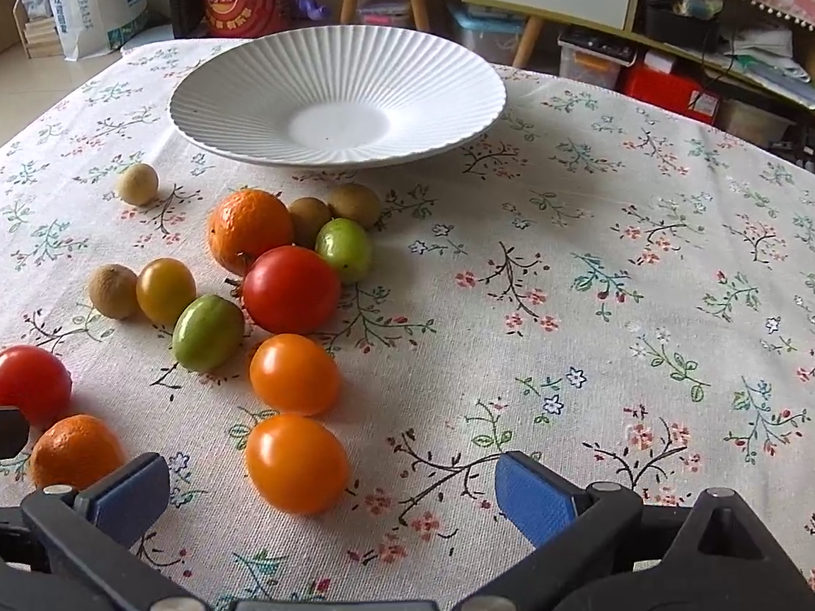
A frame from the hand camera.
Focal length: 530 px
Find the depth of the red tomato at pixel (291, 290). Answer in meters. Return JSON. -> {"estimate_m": 0.210}
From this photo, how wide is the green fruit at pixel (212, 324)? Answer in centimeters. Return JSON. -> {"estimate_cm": 2.7}
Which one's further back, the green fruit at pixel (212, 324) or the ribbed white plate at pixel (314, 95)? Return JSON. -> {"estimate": "ribbed white plate"}
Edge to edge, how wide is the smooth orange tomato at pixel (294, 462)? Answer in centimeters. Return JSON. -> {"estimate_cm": 3.1}
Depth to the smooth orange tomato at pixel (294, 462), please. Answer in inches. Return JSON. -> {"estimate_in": 6.5}
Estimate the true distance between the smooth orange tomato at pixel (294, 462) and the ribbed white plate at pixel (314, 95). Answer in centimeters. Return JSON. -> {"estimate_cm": 28.0}
